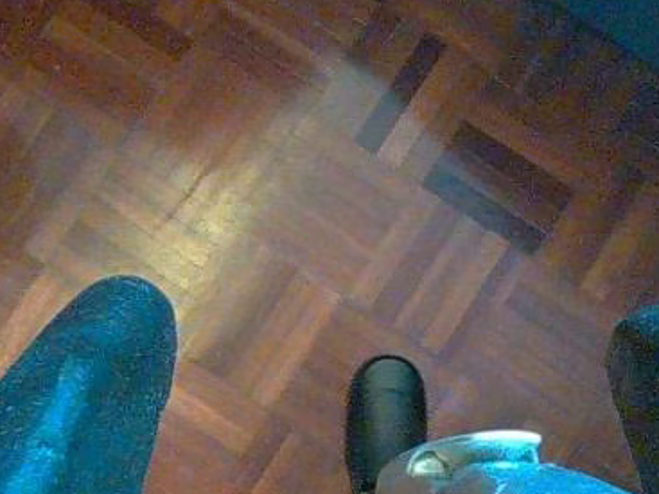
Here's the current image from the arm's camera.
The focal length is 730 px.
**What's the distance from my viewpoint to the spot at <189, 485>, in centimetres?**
64.7 centimetres

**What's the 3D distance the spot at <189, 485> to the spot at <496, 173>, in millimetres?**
405 millimetres

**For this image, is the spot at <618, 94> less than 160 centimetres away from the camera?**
Yes

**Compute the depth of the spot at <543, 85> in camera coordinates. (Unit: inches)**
27.1 inches

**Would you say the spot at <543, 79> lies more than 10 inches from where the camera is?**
Yes

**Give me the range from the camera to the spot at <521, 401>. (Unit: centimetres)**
66.1 centimetres

